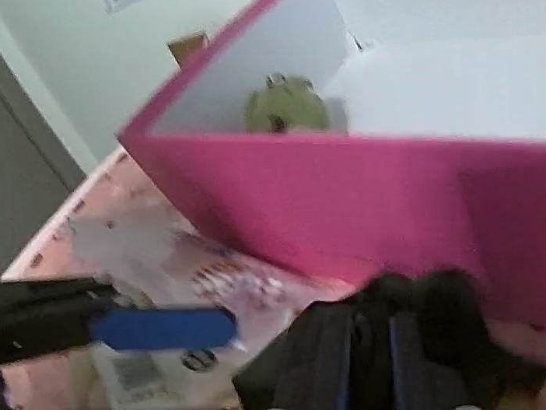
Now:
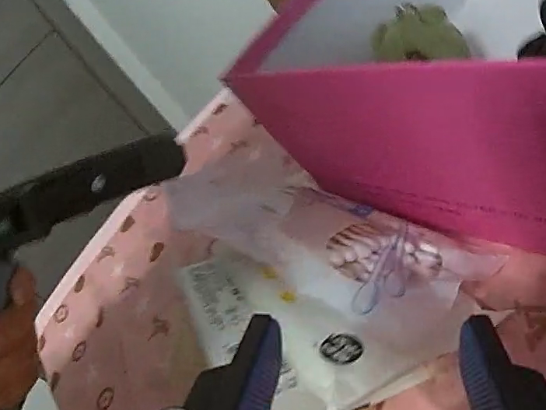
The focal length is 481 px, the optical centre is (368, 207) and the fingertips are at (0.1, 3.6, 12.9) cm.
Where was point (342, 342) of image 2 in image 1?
[200, 355]
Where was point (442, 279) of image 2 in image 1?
[284, 307]
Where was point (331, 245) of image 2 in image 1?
[195, 278]
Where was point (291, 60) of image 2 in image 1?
[176, 122]
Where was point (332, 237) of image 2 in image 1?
[197, 272]
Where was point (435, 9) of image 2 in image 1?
[300, 80]
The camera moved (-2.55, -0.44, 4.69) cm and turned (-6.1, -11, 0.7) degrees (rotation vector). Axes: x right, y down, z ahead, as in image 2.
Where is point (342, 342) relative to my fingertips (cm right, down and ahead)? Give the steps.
Same point in image 1: (200, 355)
Lens distortion: too large to triangulate
Depth by eye ≈ 17.8 cm
Right of the camera = (x - centre x) · depth / focal length = (342 - 368) · 17.8 / 481 = -1.0 cm
Down from the camera = (y - centre y) · depth / focal length = (342 - 207) · 17.8 / 481 = 5.0 cm
Offset = (right, down, depth) - fingertips = (-1.0, 5.0, 17.8) - (0.1, 3.6, 12.9) = (-1.1, 1.4, 4.9) cm
Between the fingers? no
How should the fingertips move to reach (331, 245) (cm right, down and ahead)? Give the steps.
Same point in image 1: (195, 278)
Lens distortion: too large to triangulate
Depth by eye ≈ 20.3 cm
Right of the camera = (x - centre x) · depth / focal length = (331 - 368) · 20.3 / 481 = -1.6 cm
Down from the camera = (y - centre y) · depth / focal length = (245 - 207) · 20.3 / 481 = 1.6 cm
Offset = (right, down, depth) - fingertips = (-1.6, 1.6, 20.3) - (0.1, 3.6, 12.9) = (-1.7, -2.0, 7.4) cm
Between the fingers? no
